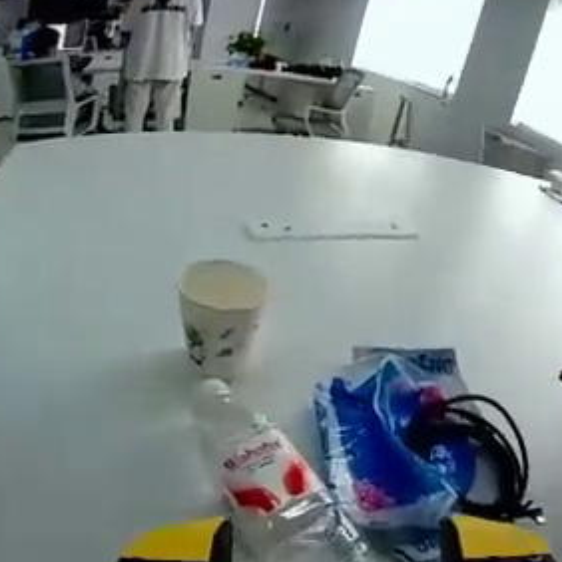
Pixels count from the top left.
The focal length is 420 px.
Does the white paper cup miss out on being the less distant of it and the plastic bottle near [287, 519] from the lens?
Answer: Yes
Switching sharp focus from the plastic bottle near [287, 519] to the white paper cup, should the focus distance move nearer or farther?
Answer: Farther
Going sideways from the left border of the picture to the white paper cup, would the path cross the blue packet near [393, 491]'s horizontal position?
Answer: No
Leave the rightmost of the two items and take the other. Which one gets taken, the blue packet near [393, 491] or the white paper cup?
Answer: The white paper cup
